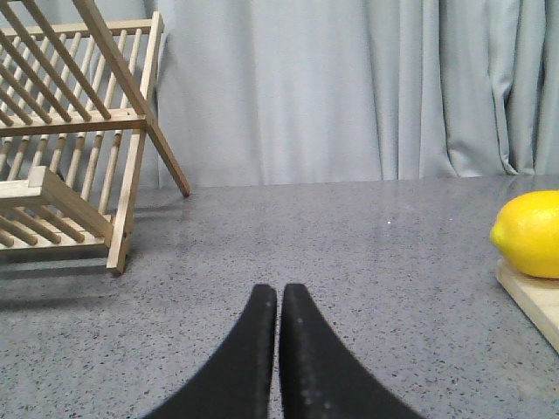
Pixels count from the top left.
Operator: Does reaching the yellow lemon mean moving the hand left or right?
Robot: right
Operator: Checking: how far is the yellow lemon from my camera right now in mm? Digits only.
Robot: 300
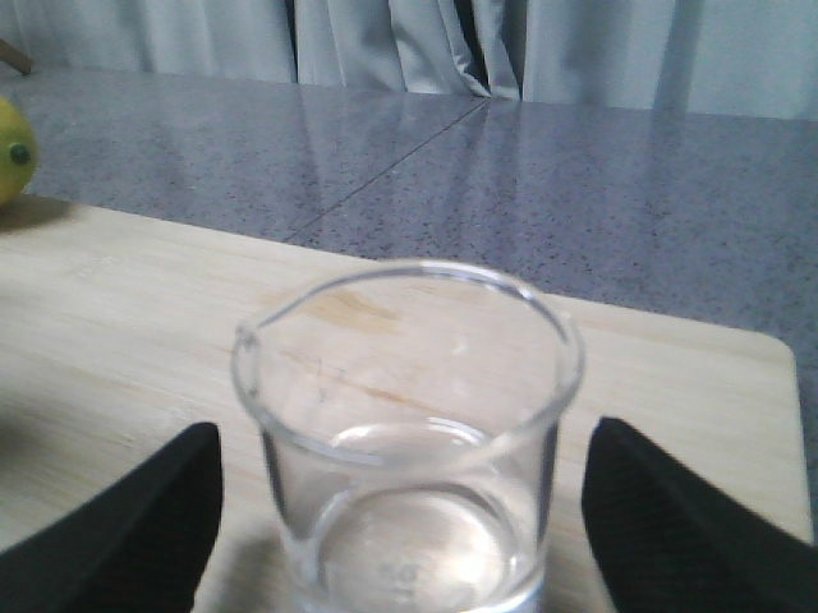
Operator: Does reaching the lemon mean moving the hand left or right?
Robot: left
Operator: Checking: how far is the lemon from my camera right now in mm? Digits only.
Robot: 271
